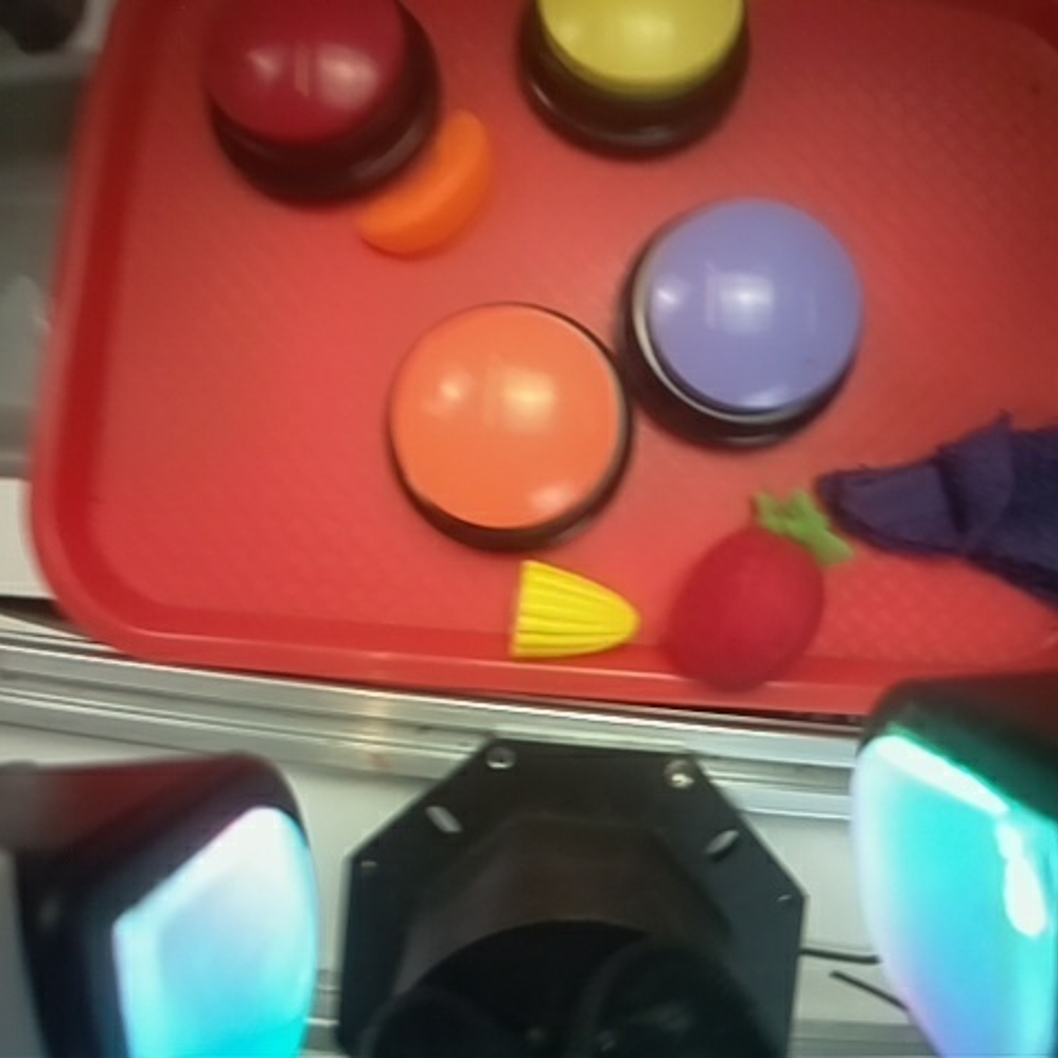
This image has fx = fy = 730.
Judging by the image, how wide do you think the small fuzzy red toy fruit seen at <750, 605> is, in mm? 44
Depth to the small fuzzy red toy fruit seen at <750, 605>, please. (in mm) 230
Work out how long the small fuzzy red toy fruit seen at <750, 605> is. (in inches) 2.9
